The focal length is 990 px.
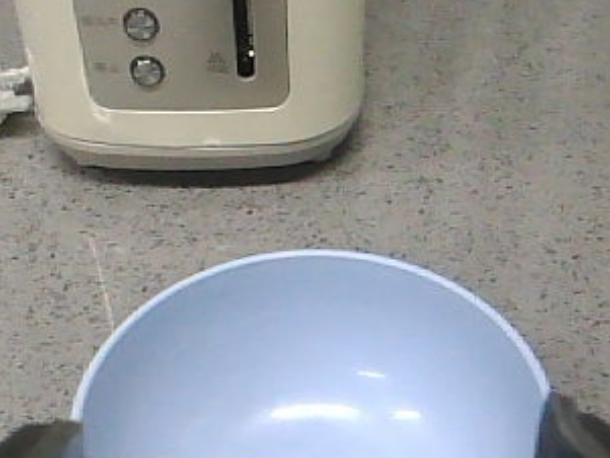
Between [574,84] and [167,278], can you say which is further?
[574,84]

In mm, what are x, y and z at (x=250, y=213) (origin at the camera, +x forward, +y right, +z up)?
(436, -24, 7)

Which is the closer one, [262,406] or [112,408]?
[112,408]

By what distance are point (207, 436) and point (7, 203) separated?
0.18 metres

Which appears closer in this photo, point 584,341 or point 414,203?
point 584,341

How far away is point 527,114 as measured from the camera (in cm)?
49.3

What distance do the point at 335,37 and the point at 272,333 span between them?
0.14m

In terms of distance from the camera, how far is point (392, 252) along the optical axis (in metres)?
0.41

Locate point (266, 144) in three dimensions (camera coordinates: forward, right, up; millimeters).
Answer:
(429, -17, 36)

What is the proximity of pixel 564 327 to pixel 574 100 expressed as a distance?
0.544 ft

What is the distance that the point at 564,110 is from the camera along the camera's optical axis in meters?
0.49

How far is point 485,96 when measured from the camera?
508 mm

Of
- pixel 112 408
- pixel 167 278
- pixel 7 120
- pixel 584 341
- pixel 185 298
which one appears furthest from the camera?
pixel 7 120

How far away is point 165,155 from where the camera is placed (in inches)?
16.97

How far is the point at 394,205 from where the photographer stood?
43.8 centimetres

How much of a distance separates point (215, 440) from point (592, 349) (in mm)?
145

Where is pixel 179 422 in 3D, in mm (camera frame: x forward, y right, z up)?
(320, -41, -63)

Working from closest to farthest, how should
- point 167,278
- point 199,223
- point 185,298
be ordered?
1. point 185,298
2. point 167,278
3. point 199,223

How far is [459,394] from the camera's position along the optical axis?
1.047ft

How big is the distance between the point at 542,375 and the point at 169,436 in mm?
118

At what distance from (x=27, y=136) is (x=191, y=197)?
9.9 cm

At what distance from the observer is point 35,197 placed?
1.472ft

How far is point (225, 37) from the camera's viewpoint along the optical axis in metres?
0.40
